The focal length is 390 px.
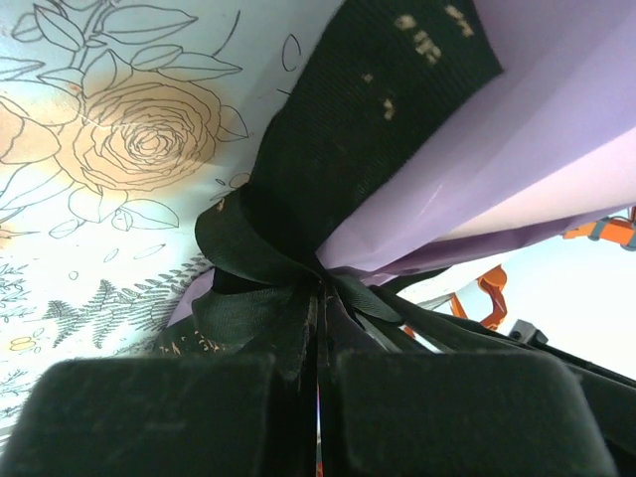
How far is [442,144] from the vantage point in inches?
3.80

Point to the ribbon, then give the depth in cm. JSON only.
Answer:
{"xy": [328, 149], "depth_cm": 10.5}

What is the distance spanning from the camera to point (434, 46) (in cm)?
8.4

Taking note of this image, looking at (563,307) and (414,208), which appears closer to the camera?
(414,208)

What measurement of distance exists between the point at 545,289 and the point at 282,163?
31.18 inches

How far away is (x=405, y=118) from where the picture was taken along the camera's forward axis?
0.095 m

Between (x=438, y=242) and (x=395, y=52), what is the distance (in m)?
0.091

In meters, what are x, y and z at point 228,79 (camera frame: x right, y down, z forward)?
(-0.022, -0.040, 0.097)

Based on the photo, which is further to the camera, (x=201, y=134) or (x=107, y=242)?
(x=107, y=242)

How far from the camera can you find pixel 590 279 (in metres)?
0.701

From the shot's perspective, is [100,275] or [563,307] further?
[563,307]

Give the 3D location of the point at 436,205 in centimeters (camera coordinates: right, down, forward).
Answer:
(3.4, -0.9, 10.8)

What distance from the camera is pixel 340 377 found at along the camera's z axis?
3.7 centimetres

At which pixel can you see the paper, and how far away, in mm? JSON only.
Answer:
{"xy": [517, 149], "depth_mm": 91}

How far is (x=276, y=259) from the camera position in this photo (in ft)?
0.408

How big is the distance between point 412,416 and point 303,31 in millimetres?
92

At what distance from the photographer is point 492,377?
1.26 inches

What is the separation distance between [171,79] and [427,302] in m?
0.698

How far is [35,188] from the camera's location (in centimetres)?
9.8
